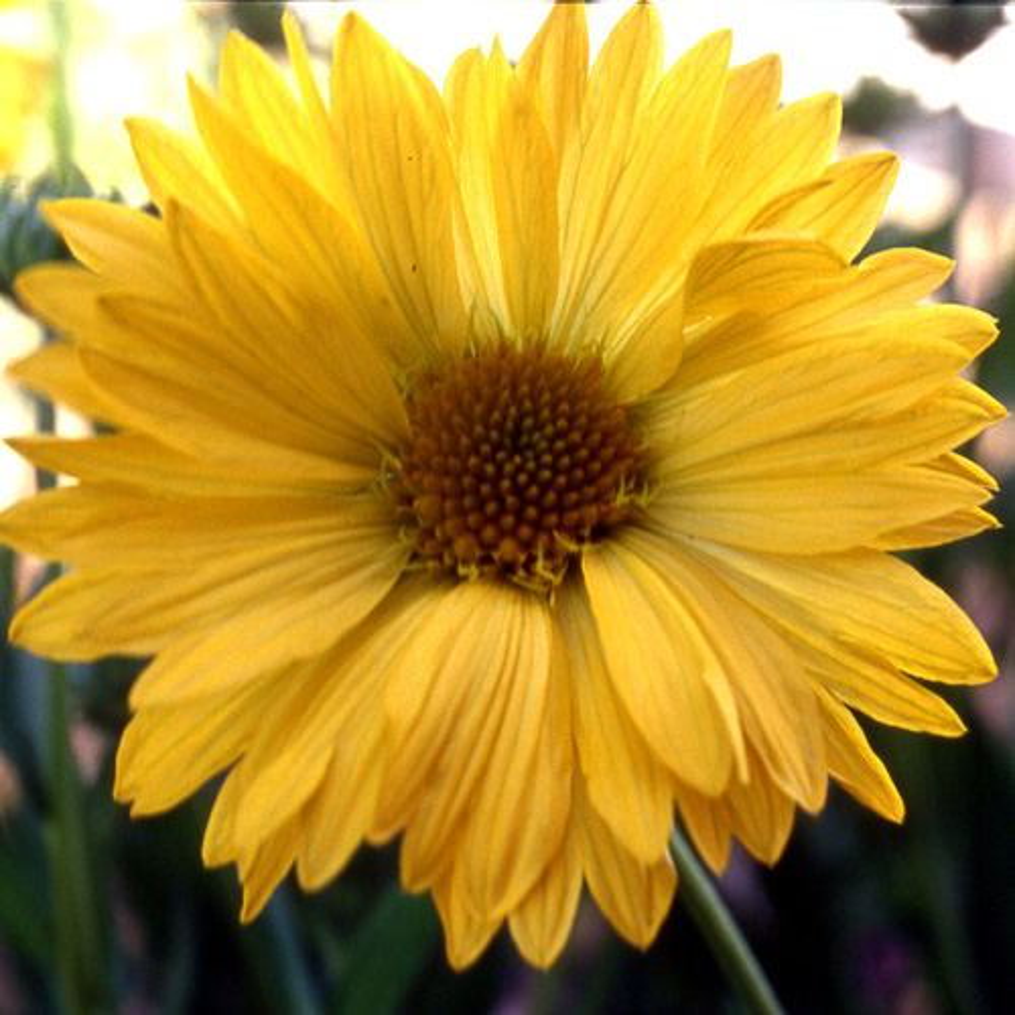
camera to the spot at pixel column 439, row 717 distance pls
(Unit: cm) That's 11.4 cm.
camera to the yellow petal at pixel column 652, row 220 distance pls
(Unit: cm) That's 13.0 cm.
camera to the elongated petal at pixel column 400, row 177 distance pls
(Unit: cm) That's 12.6 cm.
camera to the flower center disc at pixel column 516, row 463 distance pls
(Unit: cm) That's 14.2 cm.
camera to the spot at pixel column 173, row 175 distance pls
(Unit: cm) That's 12.0 cm.
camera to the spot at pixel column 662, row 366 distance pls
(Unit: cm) That's 13.2 cm.
